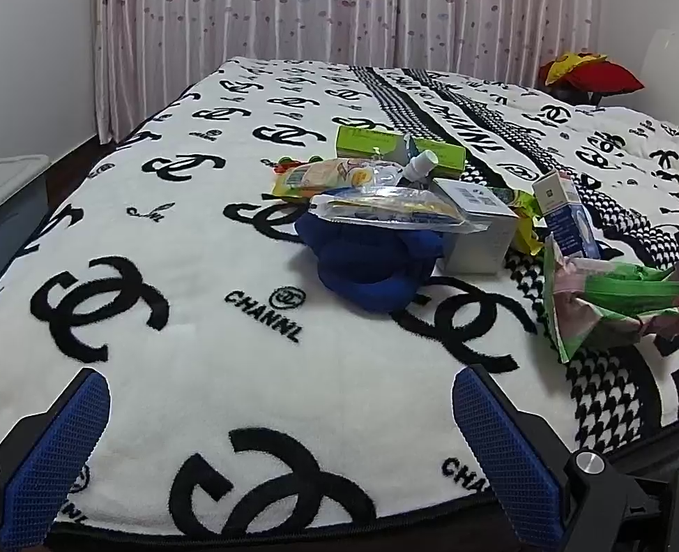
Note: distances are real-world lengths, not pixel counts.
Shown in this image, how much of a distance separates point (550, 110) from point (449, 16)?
1.325 m

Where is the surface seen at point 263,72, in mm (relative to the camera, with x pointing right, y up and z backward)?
(-232, 651, -1255)

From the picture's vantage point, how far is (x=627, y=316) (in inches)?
10.54

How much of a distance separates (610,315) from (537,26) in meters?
2.606

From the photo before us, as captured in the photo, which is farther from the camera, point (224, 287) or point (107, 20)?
point (107, 20)

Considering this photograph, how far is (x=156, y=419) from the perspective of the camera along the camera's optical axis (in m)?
0.236

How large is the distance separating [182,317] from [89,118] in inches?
94.81

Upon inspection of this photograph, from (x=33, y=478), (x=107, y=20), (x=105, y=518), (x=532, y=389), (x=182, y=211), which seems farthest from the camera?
(x=107, y=20)

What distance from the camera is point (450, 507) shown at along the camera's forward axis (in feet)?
0.769

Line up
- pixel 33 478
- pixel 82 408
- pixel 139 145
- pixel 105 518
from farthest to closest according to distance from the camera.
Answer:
1. pixel 139 145
2. pixel 105 518
3. pixel 82 408
4. pixel 33 478

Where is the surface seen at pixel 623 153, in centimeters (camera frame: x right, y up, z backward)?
(75.5, 30.2, -91.0)

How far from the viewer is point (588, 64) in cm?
178.0

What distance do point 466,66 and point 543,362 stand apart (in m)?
2.405

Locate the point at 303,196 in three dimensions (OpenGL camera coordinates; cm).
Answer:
(-3.4, 7.6, -40.5)

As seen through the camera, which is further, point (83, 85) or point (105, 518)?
point (83, 85)

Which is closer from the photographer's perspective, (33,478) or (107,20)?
(33,478)

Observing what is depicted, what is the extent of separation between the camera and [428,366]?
11.08 inches

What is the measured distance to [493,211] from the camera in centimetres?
34.1

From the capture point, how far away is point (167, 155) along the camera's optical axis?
56.0cm

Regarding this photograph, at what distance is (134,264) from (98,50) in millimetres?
2372

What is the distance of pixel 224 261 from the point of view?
0.343 m

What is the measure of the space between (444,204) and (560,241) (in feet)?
0.467

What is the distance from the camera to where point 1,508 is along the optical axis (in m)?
0.051
